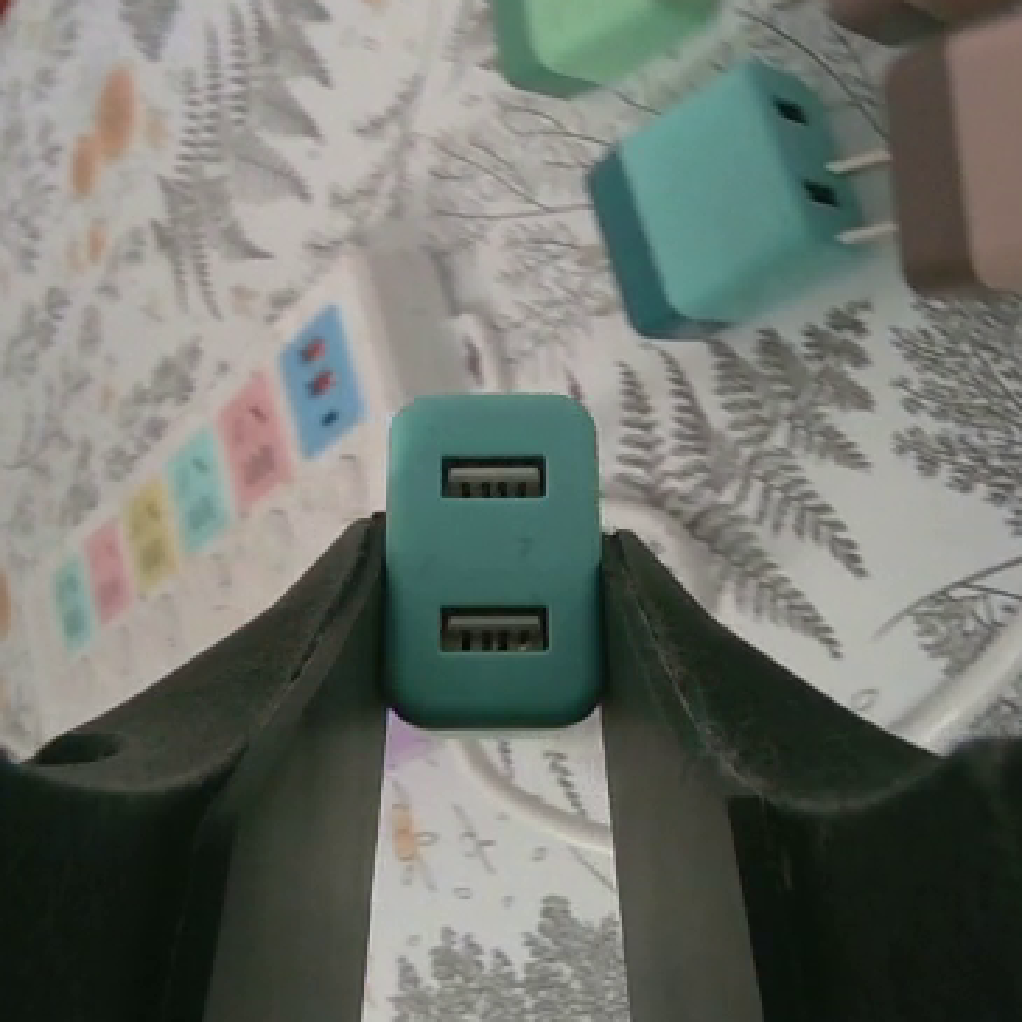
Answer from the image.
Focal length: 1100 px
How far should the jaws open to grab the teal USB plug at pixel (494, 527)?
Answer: I'd estimate 0.025 metres.
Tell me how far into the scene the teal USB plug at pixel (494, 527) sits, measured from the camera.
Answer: Somewhere near 0.129 metres.
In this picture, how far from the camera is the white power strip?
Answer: 0.332 metres or so.
